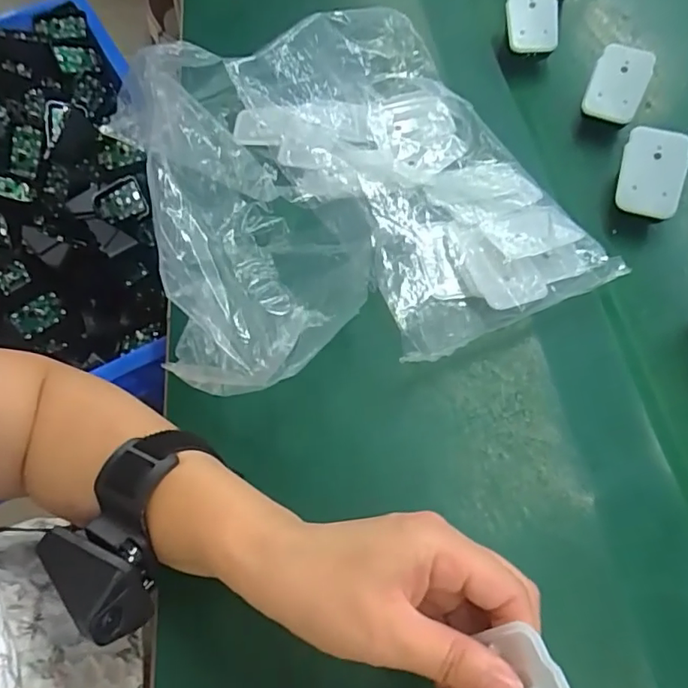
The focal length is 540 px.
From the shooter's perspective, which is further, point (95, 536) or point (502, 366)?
point (502, 366)

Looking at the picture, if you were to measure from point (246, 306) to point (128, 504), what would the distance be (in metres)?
0.115

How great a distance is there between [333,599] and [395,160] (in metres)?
0.324

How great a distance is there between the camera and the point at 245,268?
0.299 m

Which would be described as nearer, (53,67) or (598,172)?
(598,172)

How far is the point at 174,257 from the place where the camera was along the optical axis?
311 mm

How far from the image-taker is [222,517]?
24.0 cm

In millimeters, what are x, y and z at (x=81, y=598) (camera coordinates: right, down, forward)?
(-114, 110, 231)

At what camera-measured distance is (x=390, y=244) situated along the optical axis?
0.328m

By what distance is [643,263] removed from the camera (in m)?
0.391

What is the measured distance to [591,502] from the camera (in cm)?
30.3

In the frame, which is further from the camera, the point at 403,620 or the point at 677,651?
the point at 677,651

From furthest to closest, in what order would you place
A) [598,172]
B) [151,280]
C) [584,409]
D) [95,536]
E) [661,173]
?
[151,280] → [598,172] → [661,173] → [584,409] → [95,536]

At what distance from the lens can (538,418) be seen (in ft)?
1.084

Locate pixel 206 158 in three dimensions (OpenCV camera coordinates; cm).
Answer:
(-9.9, -13.2, 38.9)

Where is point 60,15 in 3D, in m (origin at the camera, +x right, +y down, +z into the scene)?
(-0.363, -0.420, 0.696)

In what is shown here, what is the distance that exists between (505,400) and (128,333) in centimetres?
44.5

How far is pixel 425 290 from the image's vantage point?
31.5 centimetres

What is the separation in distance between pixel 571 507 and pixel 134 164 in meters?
0.569

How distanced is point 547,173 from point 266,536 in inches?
15.51

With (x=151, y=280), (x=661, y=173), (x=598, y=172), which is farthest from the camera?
(x=151, y=280)

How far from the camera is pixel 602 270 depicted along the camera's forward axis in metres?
0.349

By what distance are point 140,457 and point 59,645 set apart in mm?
129
